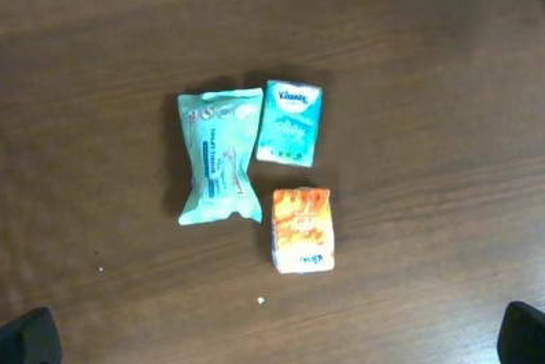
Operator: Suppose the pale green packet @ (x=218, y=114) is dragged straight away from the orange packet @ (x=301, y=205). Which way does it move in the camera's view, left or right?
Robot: Left.
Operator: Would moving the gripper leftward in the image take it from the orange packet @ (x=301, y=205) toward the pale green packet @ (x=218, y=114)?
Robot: Yes.
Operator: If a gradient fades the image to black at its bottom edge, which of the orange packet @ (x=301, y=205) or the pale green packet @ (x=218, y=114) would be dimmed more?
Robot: The orange packet.
